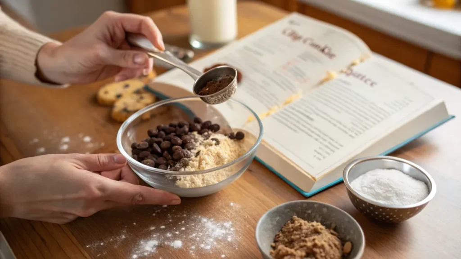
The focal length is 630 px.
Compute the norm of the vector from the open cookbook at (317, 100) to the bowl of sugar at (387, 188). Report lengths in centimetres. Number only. 18.5
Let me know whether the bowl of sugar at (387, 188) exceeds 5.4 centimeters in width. Yes
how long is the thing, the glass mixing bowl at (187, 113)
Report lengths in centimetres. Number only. 16.2
